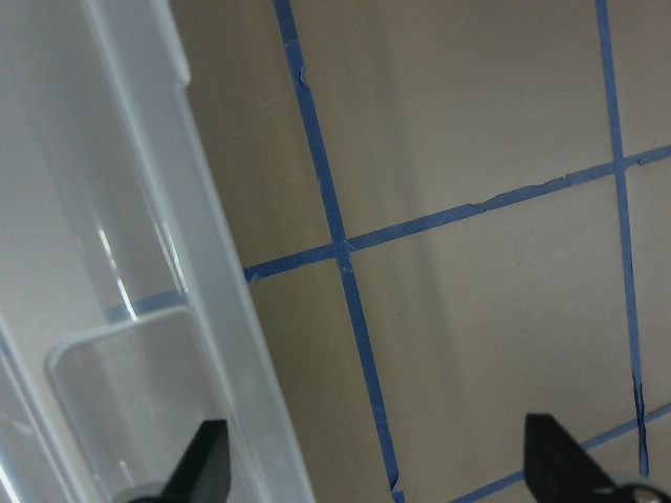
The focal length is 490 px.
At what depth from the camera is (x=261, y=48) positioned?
296 millimetres

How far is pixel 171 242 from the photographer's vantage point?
1.004ft

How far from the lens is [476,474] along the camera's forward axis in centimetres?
41.1

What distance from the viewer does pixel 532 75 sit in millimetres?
351

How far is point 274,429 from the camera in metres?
0.353

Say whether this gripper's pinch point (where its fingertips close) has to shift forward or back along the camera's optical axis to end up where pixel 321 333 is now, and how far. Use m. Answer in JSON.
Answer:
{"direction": "forward", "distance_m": 0.187}

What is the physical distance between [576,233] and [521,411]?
0.156m

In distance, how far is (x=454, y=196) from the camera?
13.93 inches

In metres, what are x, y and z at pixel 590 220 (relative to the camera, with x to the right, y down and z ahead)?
(0.204, -0.026, 0.391)

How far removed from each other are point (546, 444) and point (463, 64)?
276 mm

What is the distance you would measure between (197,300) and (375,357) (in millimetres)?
137

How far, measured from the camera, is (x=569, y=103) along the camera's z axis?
36.4 cm

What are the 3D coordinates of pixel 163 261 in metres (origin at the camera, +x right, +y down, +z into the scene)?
(-0.110, 0.005, 0.307)

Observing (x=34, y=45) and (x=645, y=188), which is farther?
(x=645, y=188)

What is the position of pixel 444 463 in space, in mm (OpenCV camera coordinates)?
(88, 173, 400)

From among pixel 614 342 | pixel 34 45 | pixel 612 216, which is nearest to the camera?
pixel 34 45

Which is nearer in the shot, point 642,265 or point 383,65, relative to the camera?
point 383,65

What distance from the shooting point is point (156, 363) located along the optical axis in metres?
0.319

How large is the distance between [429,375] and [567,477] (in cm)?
26.6

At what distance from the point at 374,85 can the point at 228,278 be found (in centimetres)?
16.0

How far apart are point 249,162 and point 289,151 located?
2.7cm

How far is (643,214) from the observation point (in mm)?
404

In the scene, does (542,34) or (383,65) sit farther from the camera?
(542,34)

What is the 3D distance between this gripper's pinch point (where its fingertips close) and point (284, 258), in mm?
183

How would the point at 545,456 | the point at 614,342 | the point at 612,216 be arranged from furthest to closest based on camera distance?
1. the point at 614,342
2. the point at 612,216
3. the point at 545,456

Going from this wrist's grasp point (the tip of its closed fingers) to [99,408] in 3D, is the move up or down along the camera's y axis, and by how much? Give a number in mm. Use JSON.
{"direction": "down", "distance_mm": 43}

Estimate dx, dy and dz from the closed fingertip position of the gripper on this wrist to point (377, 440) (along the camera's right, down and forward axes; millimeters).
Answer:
(20, 88, 218)
